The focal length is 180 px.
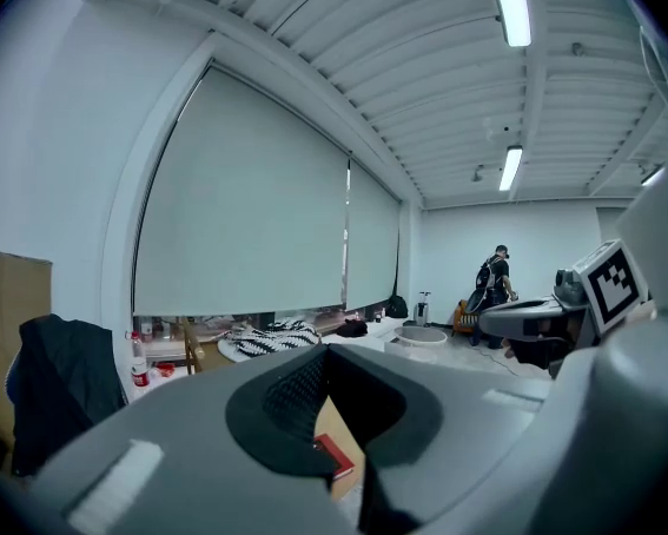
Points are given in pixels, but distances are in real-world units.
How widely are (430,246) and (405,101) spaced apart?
3.049 m

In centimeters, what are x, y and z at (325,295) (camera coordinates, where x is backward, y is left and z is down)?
(-170.1, 7.9, 26.8)

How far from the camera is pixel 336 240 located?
1.802 meters

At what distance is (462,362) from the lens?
193.0 centimetres

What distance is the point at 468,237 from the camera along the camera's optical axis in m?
3.300

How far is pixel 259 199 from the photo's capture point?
1.152m

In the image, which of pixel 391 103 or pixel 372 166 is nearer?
pixel 391 103

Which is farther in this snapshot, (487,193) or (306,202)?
(487,193)

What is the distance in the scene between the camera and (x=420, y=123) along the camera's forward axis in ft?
5.368

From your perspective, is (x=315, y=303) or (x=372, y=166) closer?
(x=315, y=303)

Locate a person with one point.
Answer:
[496, 279]

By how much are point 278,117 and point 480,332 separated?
13.171 feet

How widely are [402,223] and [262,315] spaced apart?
295.7 cm

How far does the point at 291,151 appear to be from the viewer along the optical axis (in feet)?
4.353

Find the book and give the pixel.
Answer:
(335, 454)

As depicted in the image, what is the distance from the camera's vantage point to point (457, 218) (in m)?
3.440

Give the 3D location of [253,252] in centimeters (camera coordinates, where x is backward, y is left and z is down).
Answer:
(-114.1, 54.6, -9.8)

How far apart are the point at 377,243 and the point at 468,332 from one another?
2.586 meters

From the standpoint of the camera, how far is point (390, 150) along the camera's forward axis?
2.229 meters
